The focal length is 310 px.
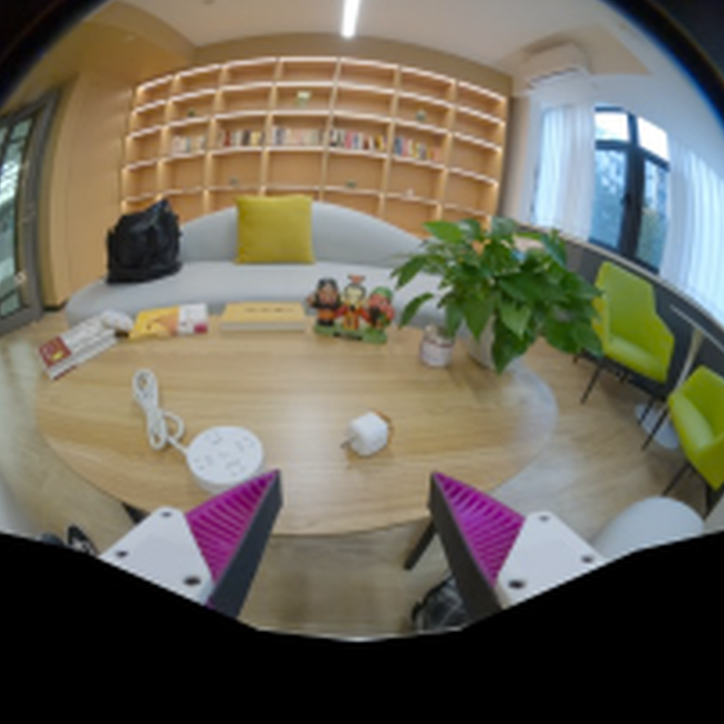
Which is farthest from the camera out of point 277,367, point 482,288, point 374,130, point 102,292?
point 374,130

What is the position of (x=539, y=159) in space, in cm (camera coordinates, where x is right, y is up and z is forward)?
(183.8, 207.4, 230.8)

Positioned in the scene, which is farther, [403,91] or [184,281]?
[403,91]

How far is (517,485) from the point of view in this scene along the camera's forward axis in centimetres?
97.5

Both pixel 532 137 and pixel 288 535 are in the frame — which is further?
pixel 532 137

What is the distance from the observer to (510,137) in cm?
238.3

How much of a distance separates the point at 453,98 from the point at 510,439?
124.32 inches

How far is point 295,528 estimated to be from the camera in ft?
1.010

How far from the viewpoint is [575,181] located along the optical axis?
6.399ft

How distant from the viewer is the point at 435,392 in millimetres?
580

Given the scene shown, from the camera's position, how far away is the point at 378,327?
0.725m

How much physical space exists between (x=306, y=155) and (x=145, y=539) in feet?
10.262

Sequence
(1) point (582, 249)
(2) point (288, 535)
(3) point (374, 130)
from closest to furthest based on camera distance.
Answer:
1. (2) point (288, 535)
2. (1) point (582, 249)
3. (3) point (374, 130)

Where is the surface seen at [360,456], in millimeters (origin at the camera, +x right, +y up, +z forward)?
(-2, -131, 418)

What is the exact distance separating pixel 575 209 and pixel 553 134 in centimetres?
92.4

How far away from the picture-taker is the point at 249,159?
7.870 feet

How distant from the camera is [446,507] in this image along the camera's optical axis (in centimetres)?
12.0

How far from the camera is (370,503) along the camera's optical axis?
35.2 centimetres

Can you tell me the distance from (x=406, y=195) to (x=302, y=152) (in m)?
1.089

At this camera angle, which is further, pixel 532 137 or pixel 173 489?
pixel 532 137

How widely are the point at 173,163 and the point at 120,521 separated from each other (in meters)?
3.195

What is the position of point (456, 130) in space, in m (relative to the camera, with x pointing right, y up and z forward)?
(0.978, 2.351, 2.432)

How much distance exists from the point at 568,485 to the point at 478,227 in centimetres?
102.0
